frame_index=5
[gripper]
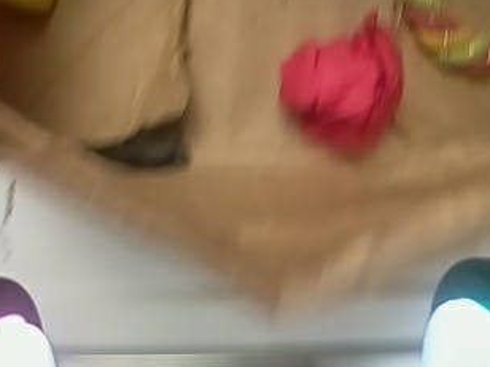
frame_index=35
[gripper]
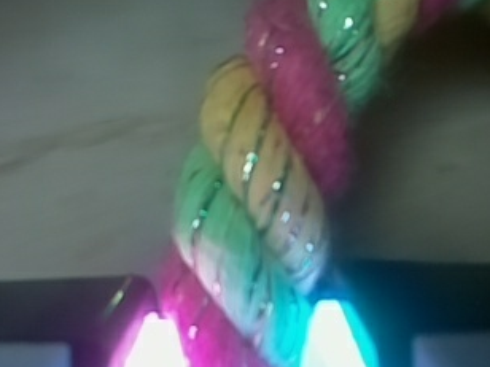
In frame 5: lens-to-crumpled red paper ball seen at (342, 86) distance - 0.21m.
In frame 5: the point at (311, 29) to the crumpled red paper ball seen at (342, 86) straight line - 0.05m.
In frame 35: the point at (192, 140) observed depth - 0.10m.
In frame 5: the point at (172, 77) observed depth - 0.24m.
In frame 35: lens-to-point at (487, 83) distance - 0.10m.
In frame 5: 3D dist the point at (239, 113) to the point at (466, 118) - 0.11m.
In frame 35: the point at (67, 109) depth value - 0.10m.
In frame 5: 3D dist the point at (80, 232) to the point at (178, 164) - 0.06m.
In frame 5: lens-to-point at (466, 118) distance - 0.25m.
